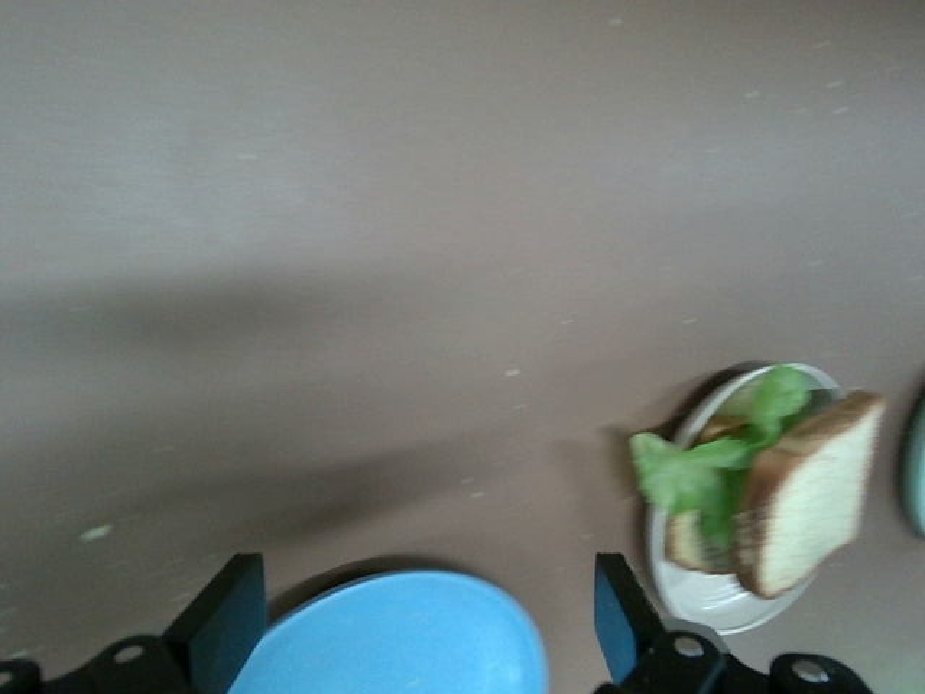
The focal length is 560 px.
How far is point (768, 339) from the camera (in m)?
0.403
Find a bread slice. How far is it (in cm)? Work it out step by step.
Position in the image: (801, 505)
Endpoints: (783, 592), (820, 414)
Size in pixels = √((820 - 783)² + (592 - 414)²) = 182 px
Real size ≈ 11.6 cm
Depth = focal length × real size / size in pixels = 560 × 11.6 / 182 = 35.7 cm
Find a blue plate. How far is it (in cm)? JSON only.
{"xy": [415, 632], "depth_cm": 30.6}
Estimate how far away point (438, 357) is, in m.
0.294
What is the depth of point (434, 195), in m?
0.278
